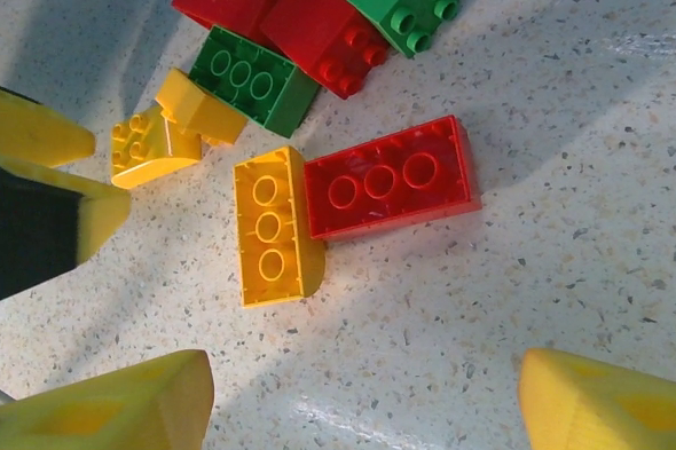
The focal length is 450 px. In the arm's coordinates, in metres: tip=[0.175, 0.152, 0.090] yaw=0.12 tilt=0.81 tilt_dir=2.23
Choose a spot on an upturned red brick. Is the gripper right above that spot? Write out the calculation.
Upturned red brick: at (391, 179)
Spot straight below the gripper: (469, 341)
Gap right in the image ≈ -0.022 m
Gap up in the image ≈ 0.059 m
Image right, in the arm's axes = (cos(yaw), sin(yaw)) = (cos(0.12), sin(0.12)) = (0.993, 0.120)
Image up, in the arm's axes = (-sin(yaw), cos(yaw)) = (-0.120, 0.993)
Move = gap right × image right + gap up × image up = -0.022 × (0.993, 0.120) + 0.059 × (-0.120, 0.993) = (-0.029, 0.056) m
Target = tip + move = (0.175, 0.152) + (-0.029, 0.056) = (0.146, 0.208) m
Distance to move = √((-0.029)² + 0.056²) = 0.063 m
Lined up (within 0.02 m)? 0.063 ≥ 0.02, so no
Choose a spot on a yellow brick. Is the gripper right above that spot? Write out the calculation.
Yellow brick: at (270, 227)
Spot straight below the gripper: (469, 341)
Gap right in the image ≈ -0.077 m
Gap up in the image ≈ 0.046 m
Image right, in the arm's axes = (cos(yaw), sin(yaw)) = (cos(0.12), sin(0.12)) = (0.993, 0.120)
Image up, in the arm's axes = (-sin(yaw), cos(yaw)) = (-0.120, 0.993)
Move = gap right × image right + gap up × image up = -0.077 × (0.993, 0.120) + 0.046 × (-0.120, 0.993) = (-0.082, 0.036) m
Target = tip + move = (0.175, 0.152) + (-0.082, 0.036) = (0.093, 0.188) m
Distance to move = √((-0.082)² + 0.036²) = 0.090 m
Lined up (within 0.02 m)? 0.090 ≥ 0.02, so no
